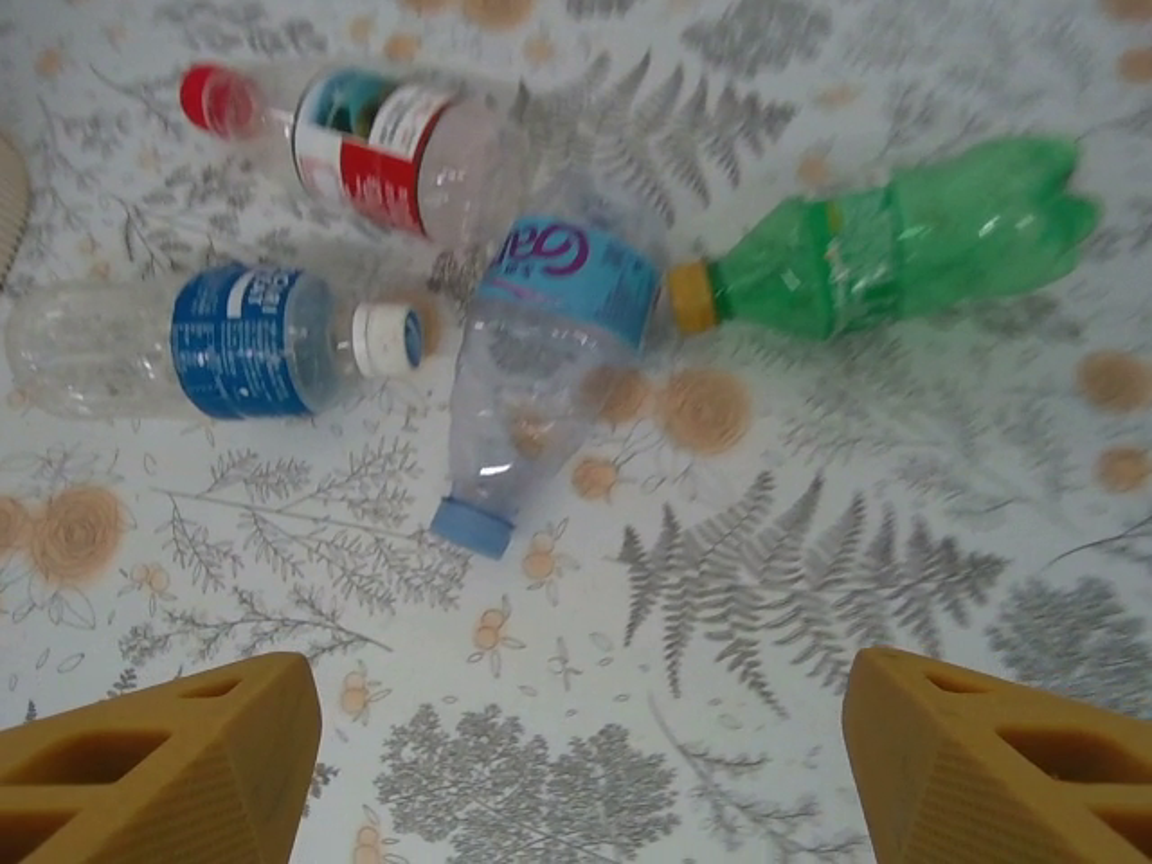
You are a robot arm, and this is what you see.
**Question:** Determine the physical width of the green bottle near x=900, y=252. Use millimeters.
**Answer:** Roughly 52 millimeters.

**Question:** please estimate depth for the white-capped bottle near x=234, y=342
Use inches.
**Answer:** The camera is 10.7 inches from the white-capped bottle near x=234, y=342.

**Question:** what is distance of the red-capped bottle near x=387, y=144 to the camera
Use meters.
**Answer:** I'd say 0.283 meters.

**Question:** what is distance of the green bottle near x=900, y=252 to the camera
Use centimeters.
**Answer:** Around 26.7 centimeters.

